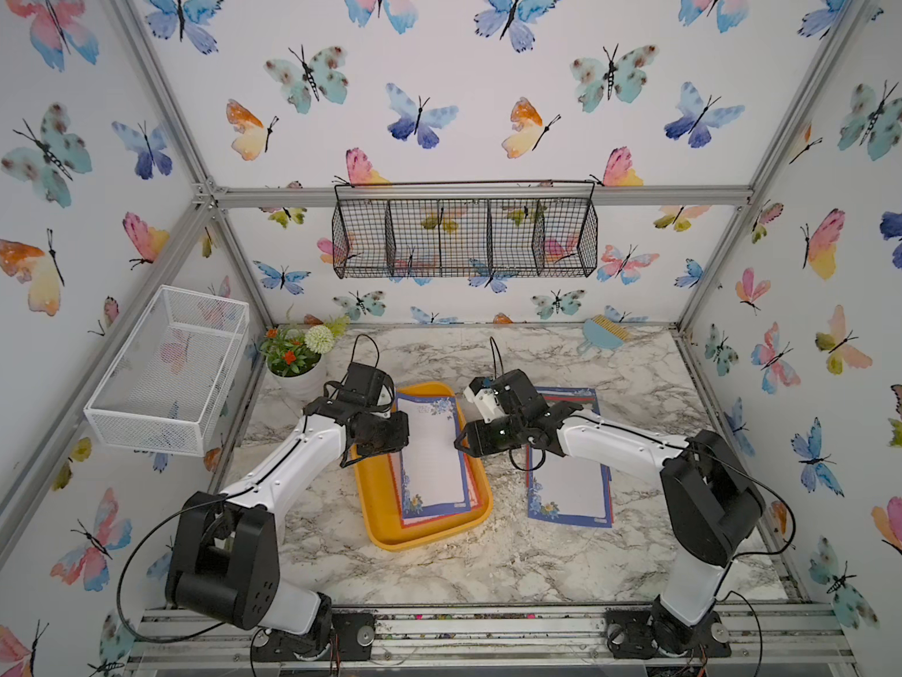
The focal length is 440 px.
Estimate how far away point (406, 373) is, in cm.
113.0
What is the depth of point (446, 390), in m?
1.01
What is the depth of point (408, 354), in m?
1.17
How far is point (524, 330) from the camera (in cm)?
123.3
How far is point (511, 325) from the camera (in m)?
1.26
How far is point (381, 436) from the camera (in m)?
0.74
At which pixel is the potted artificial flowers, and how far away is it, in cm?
(294, 358), 96.4 cm
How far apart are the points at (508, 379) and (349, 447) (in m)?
0.28
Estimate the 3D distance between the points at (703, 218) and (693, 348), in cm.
38.7
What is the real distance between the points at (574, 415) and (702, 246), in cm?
71.2
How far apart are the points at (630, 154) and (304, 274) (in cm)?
82.0
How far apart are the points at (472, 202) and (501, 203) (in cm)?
6.2
